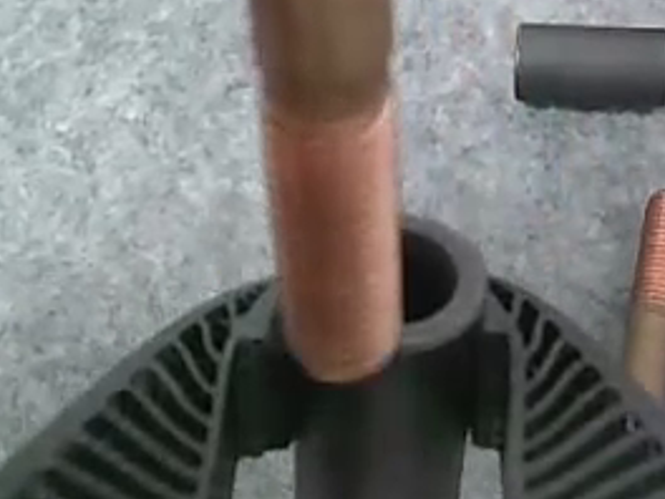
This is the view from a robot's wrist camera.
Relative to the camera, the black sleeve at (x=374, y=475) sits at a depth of 125 millimeters.
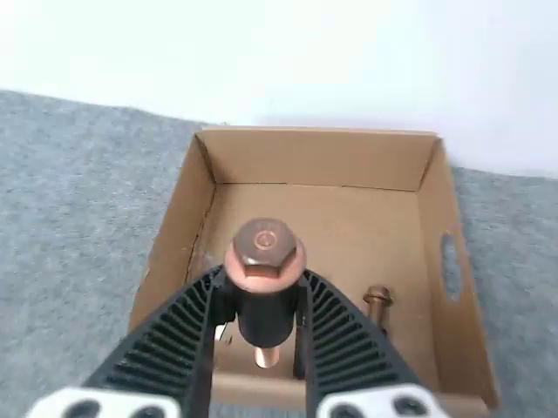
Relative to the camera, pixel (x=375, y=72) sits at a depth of 322 millimeters.
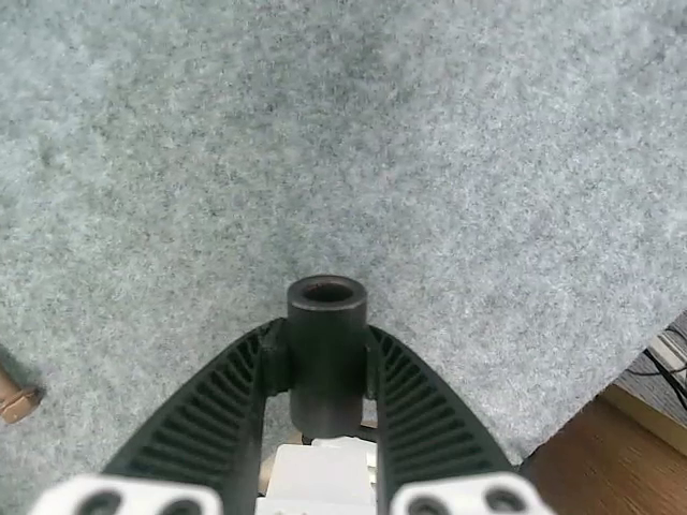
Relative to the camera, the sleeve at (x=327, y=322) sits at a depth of 118 millimeters.
